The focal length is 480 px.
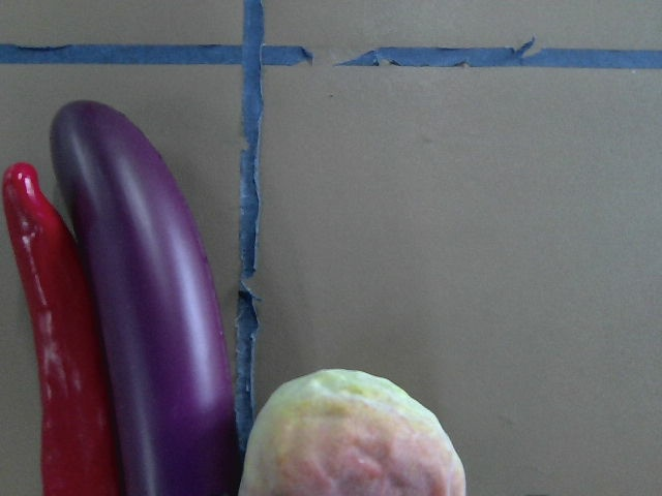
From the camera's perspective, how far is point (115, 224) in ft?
0.549

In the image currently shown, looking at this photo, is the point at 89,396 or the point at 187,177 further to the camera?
the point at 187,177

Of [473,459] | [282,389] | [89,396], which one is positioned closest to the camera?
[282,389]

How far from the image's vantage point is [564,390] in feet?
0.668

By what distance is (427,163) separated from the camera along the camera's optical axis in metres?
0.219

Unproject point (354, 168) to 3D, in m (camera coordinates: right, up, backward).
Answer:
(0.010, 0.035, -0.217)

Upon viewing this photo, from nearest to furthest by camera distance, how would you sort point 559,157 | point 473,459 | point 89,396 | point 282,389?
1. point 282,389
2. point 89,396
3. point 473,459
4. point 559,157

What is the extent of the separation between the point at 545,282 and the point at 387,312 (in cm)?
7.2

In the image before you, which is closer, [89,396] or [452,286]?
[89,396]

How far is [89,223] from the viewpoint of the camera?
0.561 ft

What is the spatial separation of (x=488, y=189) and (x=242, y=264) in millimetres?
116

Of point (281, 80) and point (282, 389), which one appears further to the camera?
point (281, 80)

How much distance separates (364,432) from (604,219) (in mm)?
156

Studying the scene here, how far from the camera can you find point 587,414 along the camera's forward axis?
20.2 centimetres

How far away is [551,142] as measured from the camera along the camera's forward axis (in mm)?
223

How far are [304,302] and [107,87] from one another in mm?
134

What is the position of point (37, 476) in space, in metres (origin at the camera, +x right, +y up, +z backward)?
(-0.117, -0.091, -0.188)

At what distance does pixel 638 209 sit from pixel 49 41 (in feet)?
0.932

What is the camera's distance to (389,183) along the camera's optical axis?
217 millimetres

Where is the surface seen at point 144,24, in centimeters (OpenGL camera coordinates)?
(-8.9, 10.5, -22.6)

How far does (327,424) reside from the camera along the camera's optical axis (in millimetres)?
135

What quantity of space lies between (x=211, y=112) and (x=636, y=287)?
0.680ft

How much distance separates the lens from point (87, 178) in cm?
17.3
